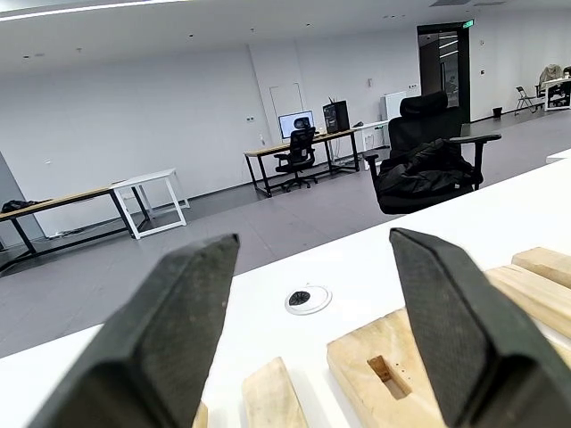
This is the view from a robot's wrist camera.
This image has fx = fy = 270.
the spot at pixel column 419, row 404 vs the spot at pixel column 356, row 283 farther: the spot at pixel column 356, row 283
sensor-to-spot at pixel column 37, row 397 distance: 28.8 cm
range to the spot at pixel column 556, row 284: 26.1 cm
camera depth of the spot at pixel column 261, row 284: 40.1 cm
